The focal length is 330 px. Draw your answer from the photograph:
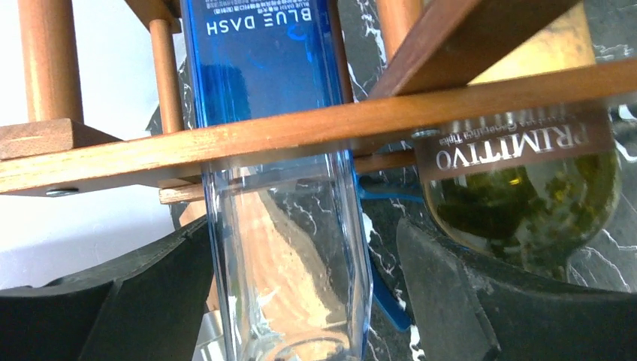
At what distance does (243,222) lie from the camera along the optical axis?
113mm

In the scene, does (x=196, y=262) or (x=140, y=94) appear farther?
(x=140, y=94)

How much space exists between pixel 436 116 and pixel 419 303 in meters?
0.072

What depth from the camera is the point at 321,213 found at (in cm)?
11.4

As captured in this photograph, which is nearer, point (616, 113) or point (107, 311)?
point (107, 311)

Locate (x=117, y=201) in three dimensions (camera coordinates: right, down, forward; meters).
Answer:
(-0.348, 0.031, 0.575)

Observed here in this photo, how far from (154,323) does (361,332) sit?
0.218 feet

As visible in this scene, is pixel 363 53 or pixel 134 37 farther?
pixel 134 37

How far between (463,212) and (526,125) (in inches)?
1.66

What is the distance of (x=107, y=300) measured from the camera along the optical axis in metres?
0.068

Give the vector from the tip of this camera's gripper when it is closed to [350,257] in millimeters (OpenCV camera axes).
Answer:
(15, 8, -37)

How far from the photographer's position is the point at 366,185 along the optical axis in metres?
0.270

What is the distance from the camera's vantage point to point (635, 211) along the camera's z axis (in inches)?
6.75

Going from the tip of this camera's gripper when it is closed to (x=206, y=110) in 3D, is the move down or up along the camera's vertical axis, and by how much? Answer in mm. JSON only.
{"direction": "up", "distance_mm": 44}

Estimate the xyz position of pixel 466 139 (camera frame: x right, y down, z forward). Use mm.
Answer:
(57, -16, 120)

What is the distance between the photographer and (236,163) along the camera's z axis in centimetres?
9.1

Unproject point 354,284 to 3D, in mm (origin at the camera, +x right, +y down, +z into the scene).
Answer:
(15, 35, 112)

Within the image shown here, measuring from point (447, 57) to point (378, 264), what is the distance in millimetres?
241

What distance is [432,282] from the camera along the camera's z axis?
0.106 meters

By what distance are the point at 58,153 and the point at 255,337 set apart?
0.263 ft

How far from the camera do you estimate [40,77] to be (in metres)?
0.090

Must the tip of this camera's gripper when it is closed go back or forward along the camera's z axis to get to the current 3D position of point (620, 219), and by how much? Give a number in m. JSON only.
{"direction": "forward", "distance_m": 0.026}

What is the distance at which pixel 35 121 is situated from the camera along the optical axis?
84mm

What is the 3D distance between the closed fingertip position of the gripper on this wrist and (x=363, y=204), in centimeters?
14.9

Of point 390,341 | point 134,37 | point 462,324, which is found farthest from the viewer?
point 134,37

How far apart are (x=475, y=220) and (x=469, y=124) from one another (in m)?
0.060

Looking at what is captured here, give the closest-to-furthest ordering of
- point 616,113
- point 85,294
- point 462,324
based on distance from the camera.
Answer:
point 85,294 → point 462,324 → point 616,113
